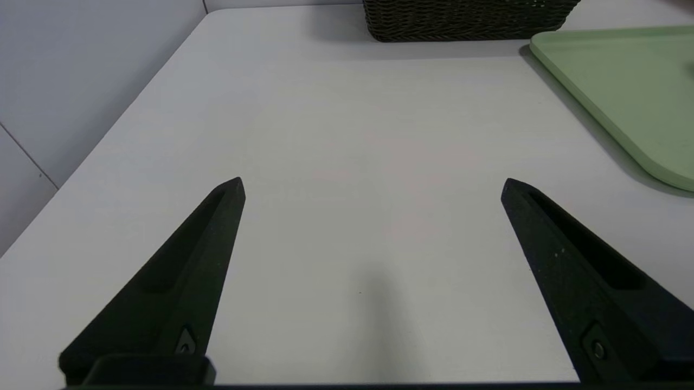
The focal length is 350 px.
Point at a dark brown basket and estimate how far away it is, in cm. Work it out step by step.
Location: (403, 20)
Edges: (366, 20), (564, 20)
Span in pixels = 564 - 366 = 198 px
Real span ≈ 23.7 cm
Distance from the camera = focal length * real span / span in pixels = 350 * 23.7 / 198 = 41.9 cm
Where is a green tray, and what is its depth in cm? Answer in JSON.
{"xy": [622, 69], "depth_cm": 36.3}
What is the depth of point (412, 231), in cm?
22.5
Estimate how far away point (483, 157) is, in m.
0.273
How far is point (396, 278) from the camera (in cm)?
20.1
